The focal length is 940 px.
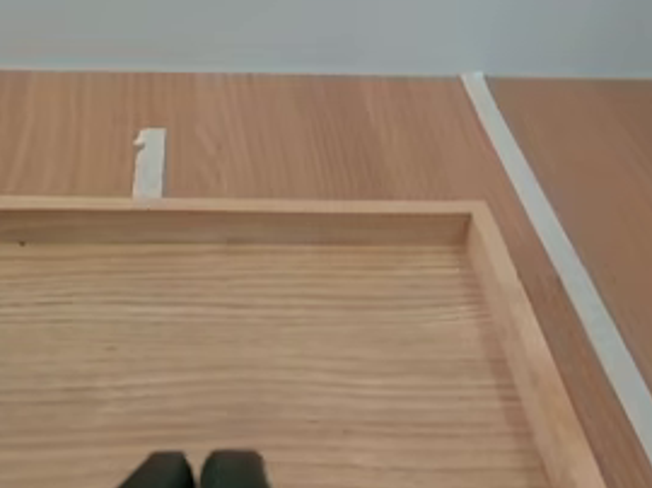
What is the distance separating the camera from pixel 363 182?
407 mm

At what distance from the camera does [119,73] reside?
0.47 meters

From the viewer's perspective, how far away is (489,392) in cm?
29.8

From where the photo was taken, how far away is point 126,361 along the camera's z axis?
0.30 m

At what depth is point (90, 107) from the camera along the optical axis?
0.44 m

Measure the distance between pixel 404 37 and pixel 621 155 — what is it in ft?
0.41

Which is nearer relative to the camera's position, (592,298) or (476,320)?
(476,320)

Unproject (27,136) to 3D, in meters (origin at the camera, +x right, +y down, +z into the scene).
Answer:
(-0.133, -0.048, 0.416)

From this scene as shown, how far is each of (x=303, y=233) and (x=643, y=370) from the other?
0.425 feet

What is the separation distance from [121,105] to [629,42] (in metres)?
0.27

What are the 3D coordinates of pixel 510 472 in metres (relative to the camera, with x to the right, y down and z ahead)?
(0.053, 0.066, 0.272)

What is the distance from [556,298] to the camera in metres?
0.35

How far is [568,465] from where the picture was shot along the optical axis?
10.09 inches

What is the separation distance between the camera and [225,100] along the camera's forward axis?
45.6cm

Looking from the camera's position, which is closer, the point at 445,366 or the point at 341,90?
the point at 445,366

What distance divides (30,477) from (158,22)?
26.7cm

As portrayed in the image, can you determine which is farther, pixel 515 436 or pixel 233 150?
pixel 233 150
